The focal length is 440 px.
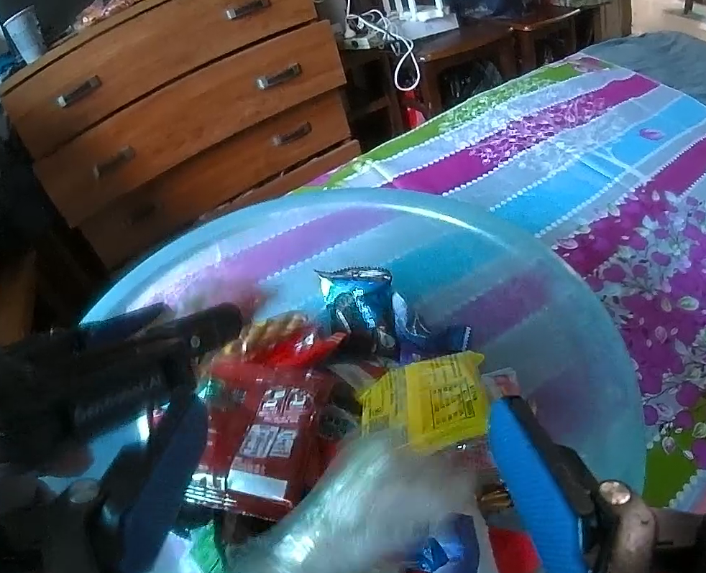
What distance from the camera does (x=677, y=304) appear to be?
33.3 centimetres

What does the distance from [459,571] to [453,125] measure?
1.916ft

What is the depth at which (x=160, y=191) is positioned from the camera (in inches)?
40.23

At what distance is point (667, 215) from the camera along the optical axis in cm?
40.6

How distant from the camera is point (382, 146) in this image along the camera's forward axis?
0.61 metres

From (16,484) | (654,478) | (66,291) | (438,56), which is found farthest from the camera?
(438,56)

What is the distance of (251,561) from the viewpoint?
0.20 meters

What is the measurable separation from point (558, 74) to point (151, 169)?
2.969ft

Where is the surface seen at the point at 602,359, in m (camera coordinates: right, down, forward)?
(0.127, 0.036, 0.196)

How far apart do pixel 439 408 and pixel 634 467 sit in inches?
4.10

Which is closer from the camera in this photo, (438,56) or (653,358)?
(653,358)

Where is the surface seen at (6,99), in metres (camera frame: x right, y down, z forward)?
(-0.775, -0.427, 0.696)

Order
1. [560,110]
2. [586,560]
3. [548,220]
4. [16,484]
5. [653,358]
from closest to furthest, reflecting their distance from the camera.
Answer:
[586,560] < [16,484] < [653,358] < [548,220] < [560,110]

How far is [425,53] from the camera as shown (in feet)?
3.83

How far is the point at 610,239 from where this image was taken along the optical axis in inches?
15.75

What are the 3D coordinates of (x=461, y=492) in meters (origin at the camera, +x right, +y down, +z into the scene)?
(0.055, 0.103, 0.200)

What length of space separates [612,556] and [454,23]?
155.4 centimetres

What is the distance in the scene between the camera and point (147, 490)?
0.07 metres

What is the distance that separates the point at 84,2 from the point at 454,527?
48.43 inches

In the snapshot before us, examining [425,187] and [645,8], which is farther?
[645,8]

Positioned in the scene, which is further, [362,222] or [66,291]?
[66,291]

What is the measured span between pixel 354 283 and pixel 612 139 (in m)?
0.45

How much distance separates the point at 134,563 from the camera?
0.203ft
